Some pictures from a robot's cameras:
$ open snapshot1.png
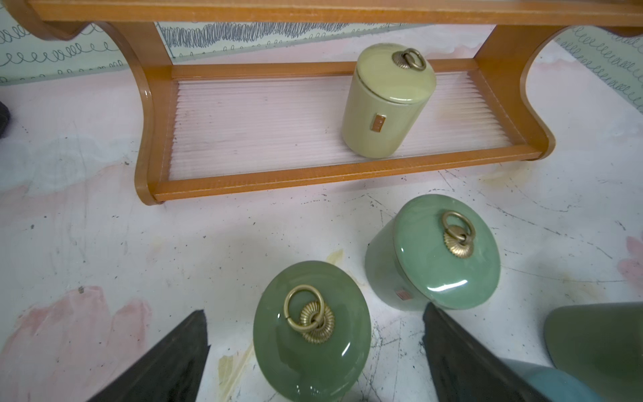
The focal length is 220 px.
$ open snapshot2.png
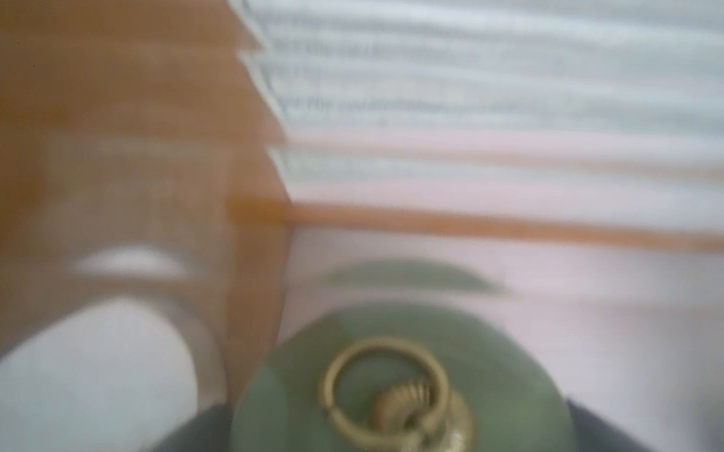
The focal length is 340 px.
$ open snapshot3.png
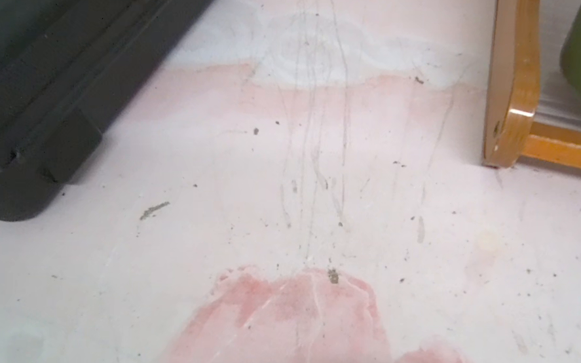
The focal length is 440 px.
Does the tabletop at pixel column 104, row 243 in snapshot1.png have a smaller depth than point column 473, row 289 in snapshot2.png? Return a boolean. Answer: false
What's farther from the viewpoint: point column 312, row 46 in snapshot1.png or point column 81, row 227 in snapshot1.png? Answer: point column 312, row 46 in snapshot1.png
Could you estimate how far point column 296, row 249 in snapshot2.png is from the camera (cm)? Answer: 18.8 cm
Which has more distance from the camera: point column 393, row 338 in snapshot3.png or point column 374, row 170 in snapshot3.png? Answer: point column 374, row 170 in snapshot3.png
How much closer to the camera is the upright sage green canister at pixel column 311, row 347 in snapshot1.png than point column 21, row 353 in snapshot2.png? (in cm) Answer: 4.1 cm
